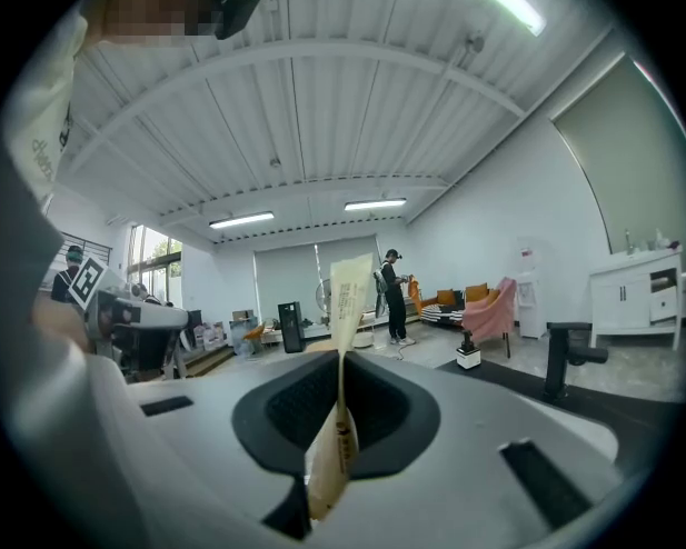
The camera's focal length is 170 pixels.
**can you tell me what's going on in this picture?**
it's a fisheye view from a gripper holding a flat, beige packet-like thing in a big white room, with someone in dark clothes standing in the background near some seating with orange cushions.

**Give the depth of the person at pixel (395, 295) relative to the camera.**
2.91 m

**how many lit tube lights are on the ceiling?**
there are three lit ceiling lights in view.

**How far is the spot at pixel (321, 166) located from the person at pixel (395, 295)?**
2.44 m

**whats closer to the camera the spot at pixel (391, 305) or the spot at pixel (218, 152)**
the spot at pixel (218, 152)

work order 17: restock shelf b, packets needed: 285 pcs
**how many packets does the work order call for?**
285 pcs

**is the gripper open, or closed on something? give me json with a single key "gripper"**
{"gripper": "closed on something"}

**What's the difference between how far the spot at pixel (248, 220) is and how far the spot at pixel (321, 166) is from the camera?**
0.38 m

